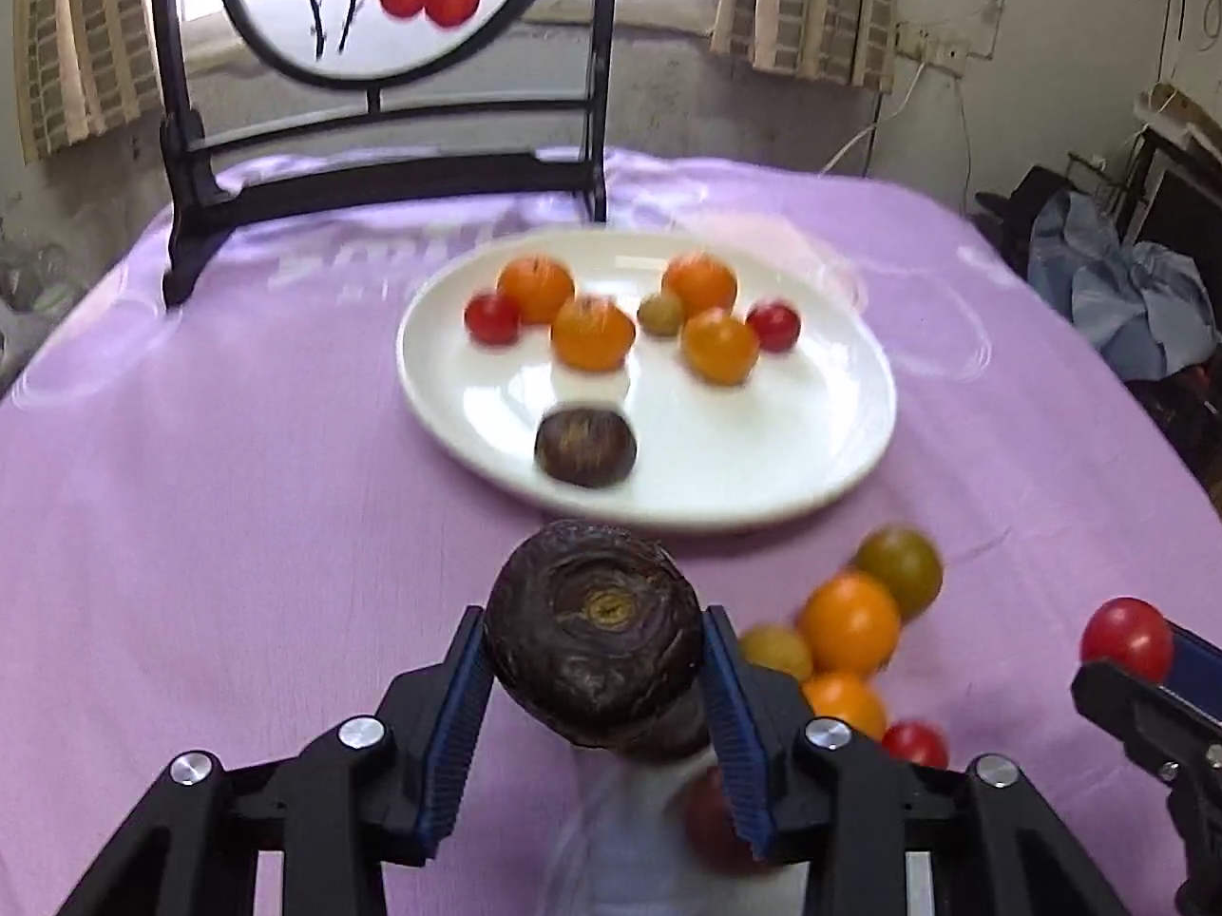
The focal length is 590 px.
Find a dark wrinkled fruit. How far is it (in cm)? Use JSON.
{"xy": [594, 631], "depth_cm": 10.5}
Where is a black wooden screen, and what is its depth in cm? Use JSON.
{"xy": [383, 45], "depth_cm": 31.6}
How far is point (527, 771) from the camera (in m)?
0.173
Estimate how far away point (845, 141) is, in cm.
96.3
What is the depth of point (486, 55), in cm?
80.9
